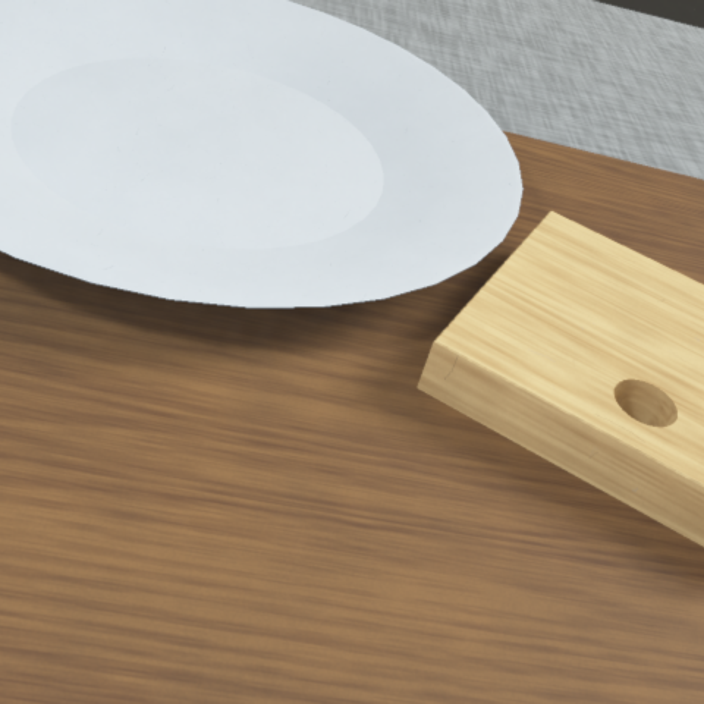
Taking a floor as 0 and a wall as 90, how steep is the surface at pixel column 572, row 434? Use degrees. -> 90
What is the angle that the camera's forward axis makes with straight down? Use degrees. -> 50
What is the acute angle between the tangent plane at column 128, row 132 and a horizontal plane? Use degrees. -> 0
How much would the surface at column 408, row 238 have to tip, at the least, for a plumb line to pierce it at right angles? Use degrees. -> 21
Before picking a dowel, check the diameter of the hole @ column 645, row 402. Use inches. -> 0.8
